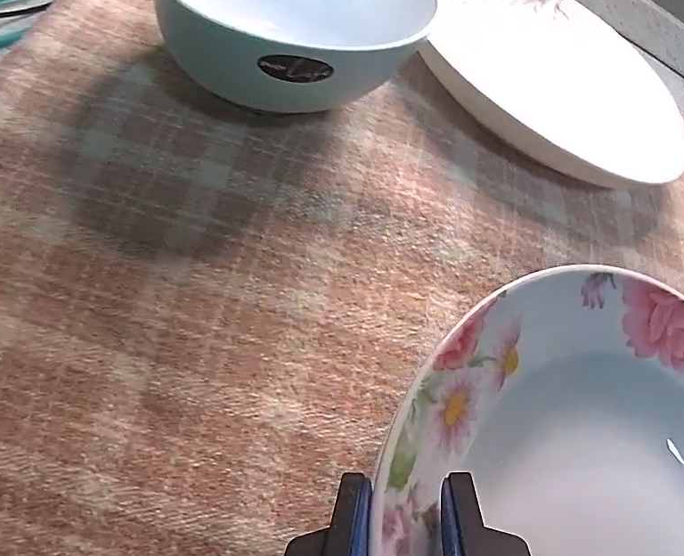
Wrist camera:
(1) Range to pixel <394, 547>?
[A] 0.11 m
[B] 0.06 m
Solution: [A]
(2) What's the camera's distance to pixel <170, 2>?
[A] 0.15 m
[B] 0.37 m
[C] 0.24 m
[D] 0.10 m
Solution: [A]
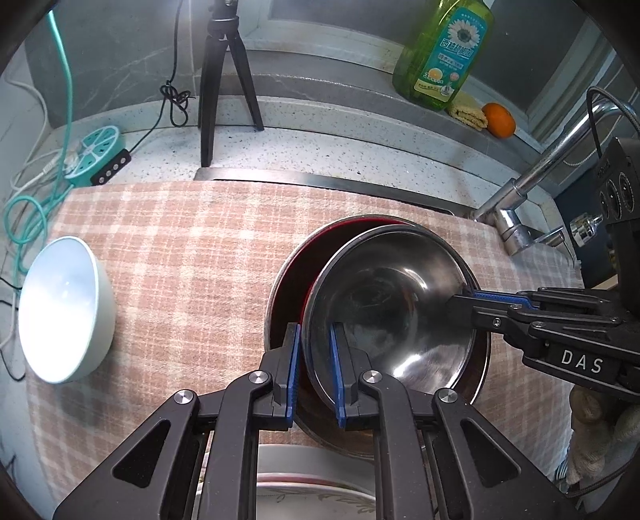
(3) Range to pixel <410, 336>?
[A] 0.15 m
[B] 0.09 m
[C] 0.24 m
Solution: [A]
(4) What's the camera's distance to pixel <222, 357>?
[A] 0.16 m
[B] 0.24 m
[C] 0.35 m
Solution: [A]
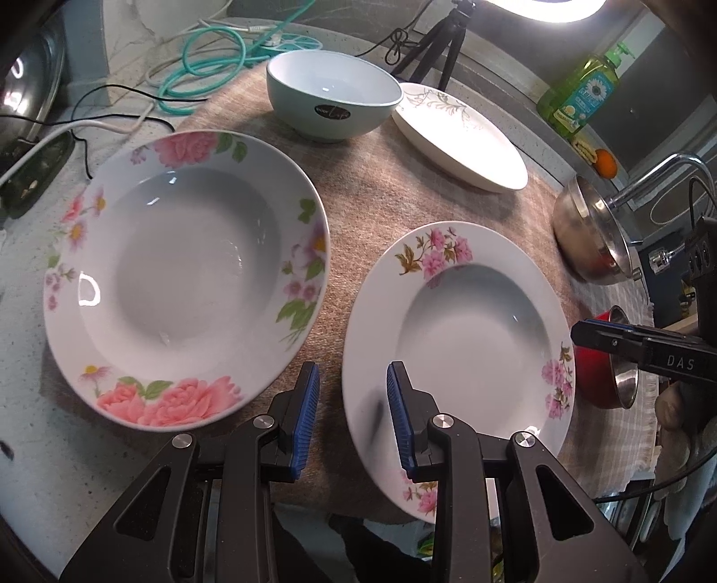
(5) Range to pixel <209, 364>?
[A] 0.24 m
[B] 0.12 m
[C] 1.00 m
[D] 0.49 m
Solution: [B]
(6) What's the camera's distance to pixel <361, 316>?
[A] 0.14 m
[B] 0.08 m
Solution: [A]
